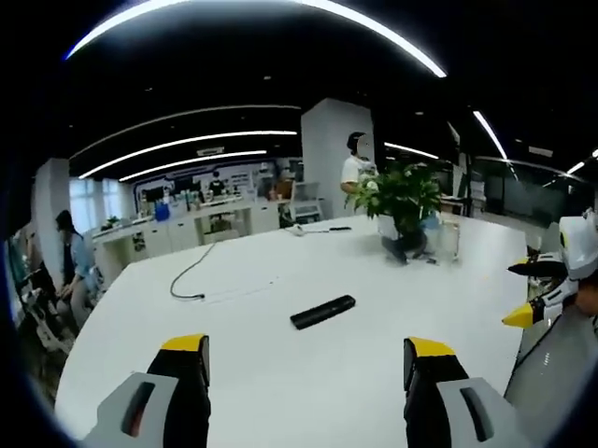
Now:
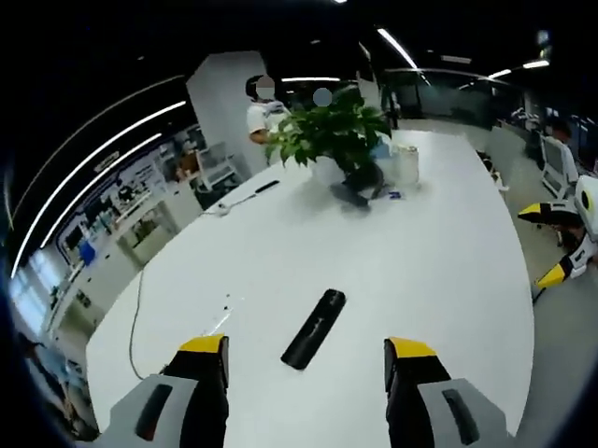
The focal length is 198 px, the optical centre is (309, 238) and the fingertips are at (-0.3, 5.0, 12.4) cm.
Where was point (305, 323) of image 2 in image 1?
[319, 306]
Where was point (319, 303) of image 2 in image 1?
[335, 300]
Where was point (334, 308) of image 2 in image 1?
[345, 306]
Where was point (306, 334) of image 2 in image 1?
[317, 312]
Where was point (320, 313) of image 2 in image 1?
[333, 305]
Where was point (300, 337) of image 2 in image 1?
[311, 311]
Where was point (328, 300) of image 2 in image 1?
[343, 300]
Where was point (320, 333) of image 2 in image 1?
[326, 315]
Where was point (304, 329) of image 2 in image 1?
[316, 309]
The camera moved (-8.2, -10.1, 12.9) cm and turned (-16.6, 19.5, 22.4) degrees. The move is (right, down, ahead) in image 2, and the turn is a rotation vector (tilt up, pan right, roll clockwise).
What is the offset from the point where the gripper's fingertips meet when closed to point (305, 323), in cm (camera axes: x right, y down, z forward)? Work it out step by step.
Same point in image 1: (319, 306)
Lens distortion: small
Corrected for the turn = (319, 306) rotated by (16.6, -19.5, -22.4) degrees = (266, 252)
Disparity in y = 252 - 323 = -71 px
Pixels from centre = 252 - 238 = 14 px
Depth = (focal length · move down - pixels from centre · move ahead) / disparity = (198 · (-10.1) - 14 · 12.9) / (-71) = (-1999.8 - 180.6) / (-71) = -2180.4 / (-71) = 30.7 cm
Right of the camera ≈ -0.7 cm
Down from the camera ≈ 14.0 cm
From the fingertips = (right, down, depth) - fingertips = (-0.7, 14.0, 30.7) - (-0.3, 5.0, 12.4) = (-0.4, 9.0, 18.3) cm
If I closed now, would that point be between the fingertips? no
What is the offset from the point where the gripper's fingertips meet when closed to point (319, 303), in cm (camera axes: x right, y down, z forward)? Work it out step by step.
Same point in image 1: (335, 300)
Lens distortion: small
Corrected for the turn = (335, 300) rotated by (16.6, -19.5, -22.4) degrees = (278, 241)
Disparity in y = 241 - 303 = -62 px
Pixels from centre = 241 - 238 = 3 px
Depth = (focal length · move down - pixels from centre · move ahead) / disparity = (198 · (-10.1) - 3 · 12.9) / (-62) = (-1999.8 - 38.7) / (-62) = -2038.5 / (-62) = 32.9 cm
Right of the camera ≈ 1.6 cm
Down from the camera ≈ 11.2 cm
From the fingertips = (right, down, depth) - fingertips = (1.6, 11.2, 32.9) - (-0.3, 5.0, 12.4) = (1.9, 6.2, 20.5) cm
If I closed now, would that point be between the fingertips? no
